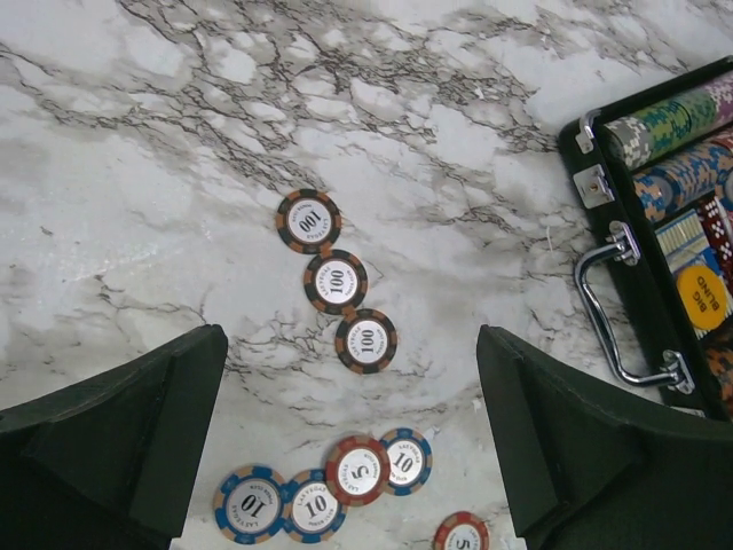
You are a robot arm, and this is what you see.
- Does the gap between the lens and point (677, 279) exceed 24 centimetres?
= yep
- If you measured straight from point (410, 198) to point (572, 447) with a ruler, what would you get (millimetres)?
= 235
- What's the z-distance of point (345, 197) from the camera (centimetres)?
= 28.4
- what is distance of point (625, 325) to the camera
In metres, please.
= 0.355
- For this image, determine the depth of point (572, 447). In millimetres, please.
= 81
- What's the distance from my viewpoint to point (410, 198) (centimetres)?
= 30.0
